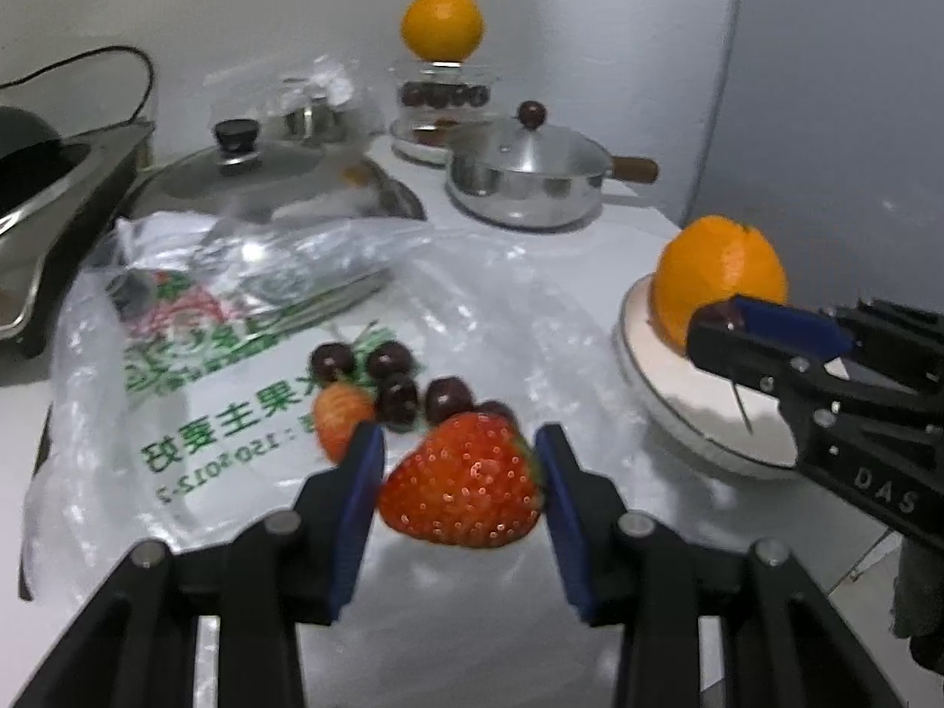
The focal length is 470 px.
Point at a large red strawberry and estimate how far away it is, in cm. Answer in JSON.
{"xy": [462, 486], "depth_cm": 9.8}
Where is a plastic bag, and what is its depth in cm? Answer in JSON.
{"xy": [216, 377], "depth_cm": 25.8}
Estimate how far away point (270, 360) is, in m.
0.275
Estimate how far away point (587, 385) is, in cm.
21.9
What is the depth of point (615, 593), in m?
0.064
